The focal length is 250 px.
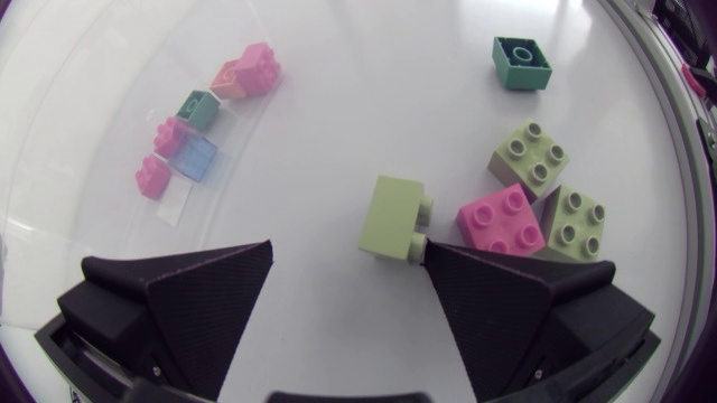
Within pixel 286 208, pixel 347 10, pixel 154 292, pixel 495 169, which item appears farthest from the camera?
pixel 347 10

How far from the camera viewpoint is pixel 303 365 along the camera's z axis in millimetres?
108

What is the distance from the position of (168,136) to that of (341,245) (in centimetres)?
18.7

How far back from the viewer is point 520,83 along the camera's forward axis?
0.122 metres

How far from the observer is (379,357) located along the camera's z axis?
0.329ft

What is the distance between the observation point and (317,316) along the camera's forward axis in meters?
0.117

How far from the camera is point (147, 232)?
0.183m

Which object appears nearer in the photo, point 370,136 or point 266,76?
point 370,136

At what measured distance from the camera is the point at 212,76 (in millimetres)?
244

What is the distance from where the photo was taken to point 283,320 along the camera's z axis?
0.120 m

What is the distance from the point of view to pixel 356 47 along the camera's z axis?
18.4 centimetres

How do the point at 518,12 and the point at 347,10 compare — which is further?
the point at 347,10

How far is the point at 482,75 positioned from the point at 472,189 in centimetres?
8.3

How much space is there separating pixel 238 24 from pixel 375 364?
0.408 meters

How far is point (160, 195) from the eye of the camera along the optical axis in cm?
19.2

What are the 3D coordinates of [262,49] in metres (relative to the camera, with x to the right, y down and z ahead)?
(-0.066, -0.102, 0.169)

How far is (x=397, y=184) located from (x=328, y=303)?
0.231 ft

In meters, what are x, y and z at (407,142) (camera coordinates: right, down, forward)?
(0.033, -0.022, 0.139)

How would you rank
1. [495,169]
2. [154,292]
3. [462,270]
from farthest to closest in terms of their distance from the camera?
1. [495,169]
2. [462,270]
3. [154,292]

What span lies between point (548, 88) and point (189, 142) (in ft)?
0.860

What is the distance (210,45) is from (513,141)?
15.16 inches

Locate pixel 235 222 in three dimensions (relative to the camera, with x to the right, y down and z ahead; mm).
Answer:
(-73, 26, 154)

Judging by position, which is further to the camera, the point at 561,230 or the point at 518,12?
the point at 518,12
